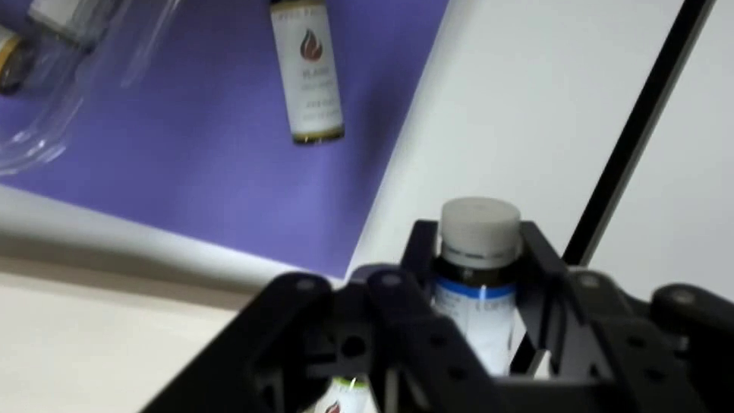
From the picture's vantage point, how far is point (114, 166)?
0.785ft

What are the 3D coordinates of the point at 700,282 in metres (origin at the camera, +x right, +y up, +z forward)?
(0.206, -0.047, 0.342)

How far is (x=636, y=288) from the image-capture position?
0.330m

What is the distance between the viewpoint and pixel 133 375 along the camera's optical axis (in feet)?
0.878

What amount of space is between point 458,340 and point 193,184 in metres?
0.181

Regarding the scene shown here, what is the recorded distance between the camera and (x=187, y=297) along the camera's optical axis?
0.828 feet

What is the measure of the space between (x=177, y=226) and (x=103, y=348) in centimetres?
6.8

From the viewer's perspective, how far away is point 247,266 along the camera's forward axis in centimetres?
26.9

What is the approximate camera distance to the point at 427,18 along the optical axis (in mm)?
256

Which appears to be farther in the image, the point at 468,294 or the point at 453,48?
the point at 453,48

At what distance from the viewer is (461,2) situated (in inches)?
10.29

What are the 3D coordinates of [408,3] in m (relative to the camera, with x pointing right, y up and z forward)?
(0.019, 0.093, 0.253)

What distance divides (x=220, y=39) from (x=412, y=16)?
0.087 metres

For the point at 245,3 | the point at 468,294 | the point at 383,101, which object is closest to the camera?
the point at 468,294

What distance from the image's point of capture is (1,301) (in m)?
0.244

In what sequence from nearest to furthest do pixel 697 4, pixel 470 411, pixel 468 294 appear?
pixel 470 411, pixel 468 294, pixel 697 4

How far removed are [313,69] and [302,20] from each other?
1.9 centimetres

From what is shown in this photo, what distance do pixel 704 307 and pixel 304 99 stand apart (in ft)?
0.533

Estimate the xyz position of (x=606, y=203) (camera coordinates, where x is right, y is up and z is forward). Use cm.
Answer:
(13.5, 0.2, 31.2)

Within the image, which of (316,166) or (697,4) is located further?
(697,4)

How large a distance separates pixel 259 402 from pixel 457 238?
0.256ft

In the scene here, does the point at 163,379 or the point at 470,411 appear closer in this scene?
the point at 470,411

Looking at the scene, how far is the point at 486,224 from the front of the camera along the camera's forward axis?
0.150 meters
